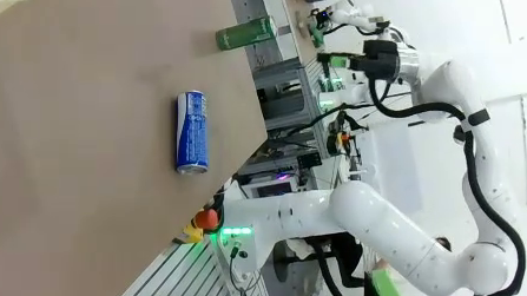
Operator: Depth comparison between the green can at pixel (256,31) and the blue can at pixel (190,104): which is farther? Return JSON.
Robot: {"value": "green can"}
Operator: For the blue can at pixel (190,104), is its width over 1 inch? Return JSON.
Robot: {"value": true}
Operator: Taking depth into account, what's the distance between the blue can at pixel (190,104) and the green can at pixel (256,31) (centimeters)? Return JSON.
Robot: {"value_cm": 31.4}
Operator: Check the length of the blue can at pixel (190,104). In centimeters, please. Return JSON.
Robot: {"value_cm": 13.6}
